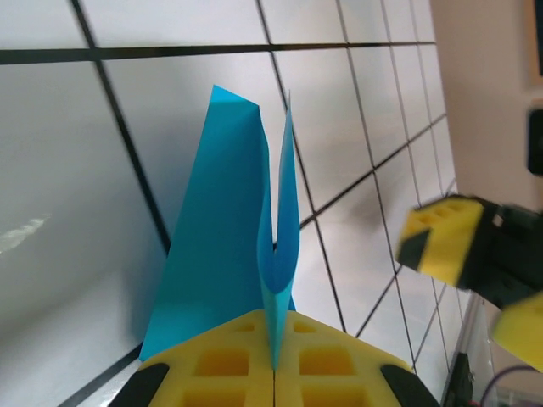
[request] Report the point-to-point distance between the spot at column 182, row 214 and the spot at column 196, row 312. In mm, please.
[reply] 37 mm
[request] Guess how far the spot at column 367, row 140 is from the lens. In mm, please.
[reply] 274 mm
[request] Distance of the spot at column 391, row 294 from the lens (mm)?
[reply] 295 mm
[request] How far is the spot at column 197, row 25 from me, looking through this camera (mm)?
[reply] 146 mm
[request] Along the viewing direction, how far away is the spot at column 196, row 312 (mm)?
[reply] 125 mm
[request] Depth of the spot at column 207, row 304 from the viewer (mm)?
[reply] 127 mm
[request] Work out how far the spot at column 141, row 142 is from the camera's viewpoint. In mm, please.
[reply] 123 mm
